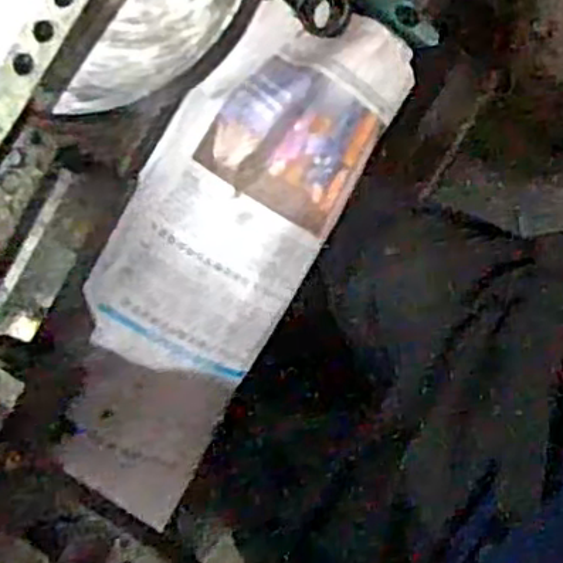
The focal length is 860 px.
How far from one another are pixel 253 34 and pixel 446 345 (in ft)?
0.723

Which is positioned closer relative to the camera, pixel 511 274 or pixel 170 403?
pixel 511 274

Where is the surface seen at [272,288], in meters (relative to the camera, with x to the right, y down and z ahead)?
(-0.004, 0.006, 0.562)

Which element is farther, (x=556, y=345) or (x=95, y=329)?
(x=95, y=329)

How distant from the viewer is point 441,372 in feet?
1.790

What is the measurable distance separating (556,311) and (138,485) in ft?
0.984

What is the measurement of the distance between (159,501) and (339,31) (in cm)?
32.7

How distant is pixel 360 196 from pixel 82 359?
0.207 m

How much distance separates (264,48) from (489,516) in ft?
1.017

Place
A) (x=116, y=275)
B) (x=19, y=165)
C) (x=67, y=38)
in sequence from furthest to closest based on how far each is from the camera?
(x=116, y=275), (x=19, y=165), (x=67, y=38)

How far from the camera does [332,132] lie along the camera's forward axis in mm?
531

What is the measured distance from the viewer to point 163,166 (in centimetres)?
53.2

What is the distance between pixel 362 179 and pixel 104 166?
7.10 inches

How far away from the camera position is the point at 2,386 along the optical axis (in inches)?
18.20

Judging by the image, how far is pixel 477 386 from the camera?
1.741 ft

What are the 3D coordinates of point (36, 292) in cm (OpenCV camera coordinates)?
(-12.3, 0.8, 46.9)

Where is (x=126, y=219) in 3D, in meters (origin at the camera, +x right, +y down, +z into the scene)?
(-0.088, -0.035, 0.538)

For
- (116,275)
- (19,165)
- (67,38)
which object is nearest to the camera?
(67,38)

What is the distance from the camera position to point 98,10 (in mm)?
426

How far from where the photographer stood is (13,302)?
18.47 inches

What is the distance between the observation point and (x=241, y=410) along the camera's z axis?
23.72 inches

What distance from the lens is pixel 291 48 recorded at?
1.758 feet
